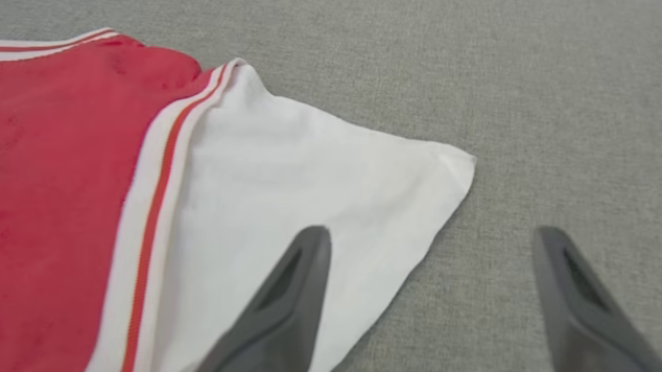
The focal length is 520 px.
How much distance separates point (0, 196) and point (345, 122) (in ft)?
0.443

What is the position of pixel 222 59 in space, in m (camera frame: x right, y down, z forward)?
(-0.055, -0.066, 0.284)

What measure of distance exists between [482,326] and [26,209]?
17.1cm

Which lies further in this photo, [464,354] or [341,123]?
[341,123]

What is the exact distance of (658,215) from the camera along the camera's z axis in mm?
205

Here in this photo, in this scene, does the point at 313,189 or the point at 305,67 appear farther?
the point at 305,67

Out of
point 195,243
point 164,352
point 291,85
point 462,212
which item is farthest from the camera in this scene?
point 291,85

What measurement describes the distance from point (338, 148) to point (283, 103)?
3.8 centimetres

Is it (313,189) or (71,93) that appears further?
(71,93)

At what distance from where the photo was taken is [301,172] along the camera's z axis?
0.213m

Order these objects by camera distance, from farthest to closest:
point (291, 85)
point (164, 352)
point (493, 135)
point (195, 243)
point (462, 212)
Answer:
point (291, 85)
point (493, 135)
point (462, 212)
point (195, 243)
point (164, 352)

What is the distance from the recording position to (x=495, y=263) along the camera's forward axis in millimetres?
197

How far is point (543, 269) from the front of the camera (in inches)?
3.69

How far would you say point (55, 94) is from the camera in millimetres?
250

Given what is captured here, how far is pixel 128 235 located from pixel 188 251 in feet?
0.065

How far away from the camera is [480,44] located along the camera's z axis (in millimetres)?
287

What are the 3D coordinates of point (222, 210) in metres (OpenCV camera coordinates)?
(-0.039, 0.009, 0.199)

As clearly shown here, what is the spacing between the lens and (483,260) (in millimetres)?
198

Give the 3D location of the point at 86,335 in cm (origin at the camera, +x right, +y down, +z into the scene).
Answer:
(-7.3, 4.5, 16.6)

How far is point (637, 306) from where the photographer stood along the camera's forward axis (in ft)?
0.592

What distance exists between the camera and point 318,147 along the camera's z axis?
22.4 cm

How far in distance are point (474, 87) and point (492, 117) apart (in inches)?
0.93

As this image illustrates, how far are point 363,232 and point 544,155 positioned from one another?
0.098 meters
